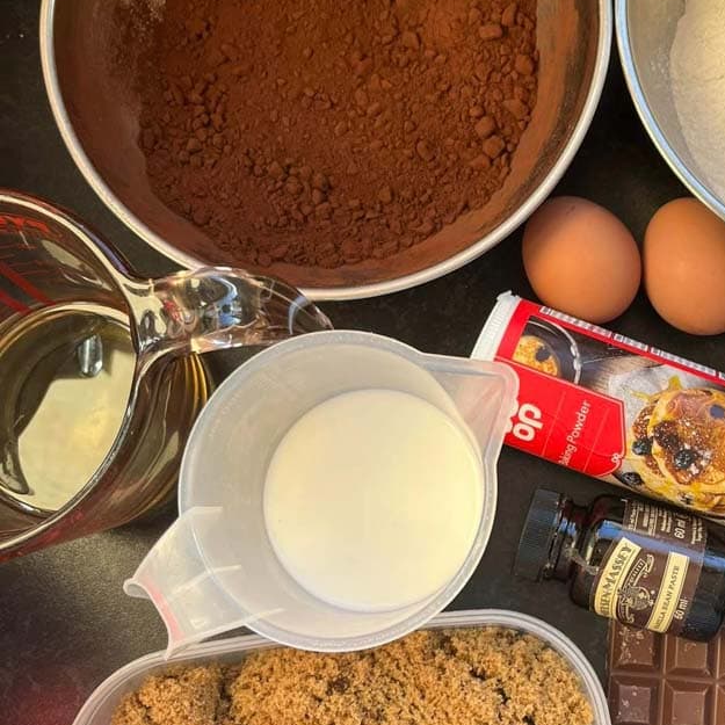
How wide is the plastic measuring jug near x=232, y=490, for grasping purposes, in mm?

117 millimetres.

